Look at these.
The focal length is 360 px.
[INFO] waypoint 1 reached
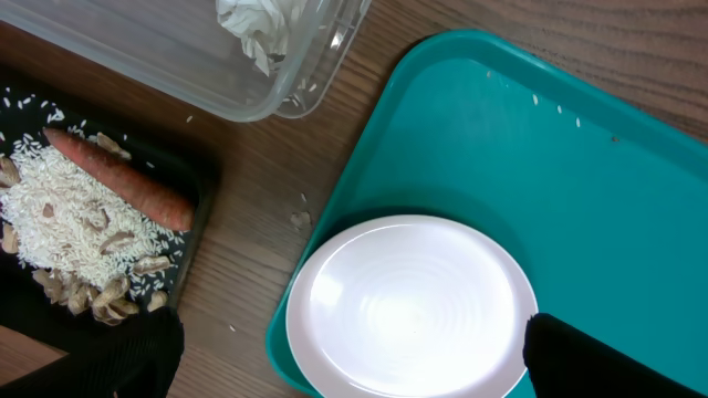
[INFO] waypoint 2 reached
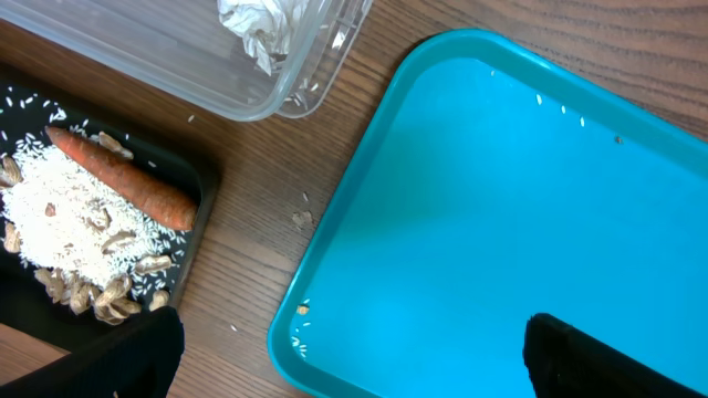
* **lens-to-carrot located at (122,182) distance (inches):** 10.0
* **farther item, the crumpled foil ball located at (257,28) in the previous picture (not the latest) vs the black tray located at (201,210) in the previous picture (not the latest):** black tray
